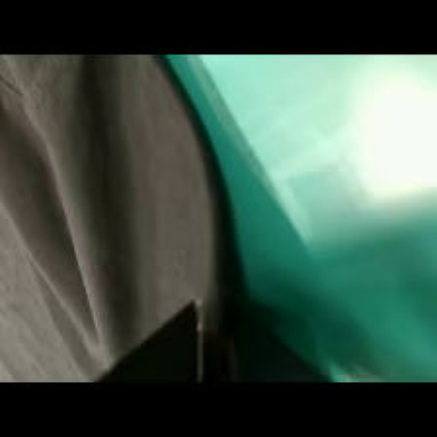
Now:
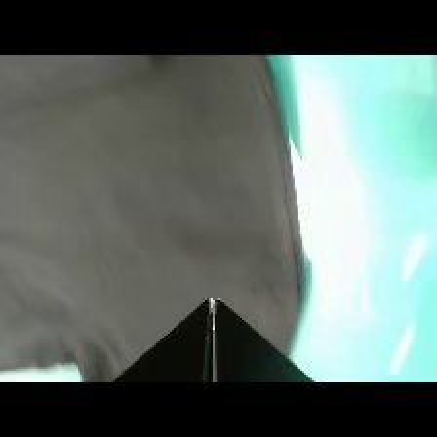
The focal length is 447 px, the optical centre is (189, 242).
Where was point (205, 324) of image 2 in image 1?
on the gripper
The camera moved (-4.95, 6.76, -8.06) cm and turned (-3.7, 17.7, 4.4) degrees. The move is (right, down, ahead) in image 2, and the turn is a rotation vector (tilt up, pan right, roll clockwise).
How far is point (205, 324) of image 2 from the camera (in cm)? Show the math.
Same point in image 1: it moves with the camera, so can't triangulate
Depth by eye ≈ 17.0 cm
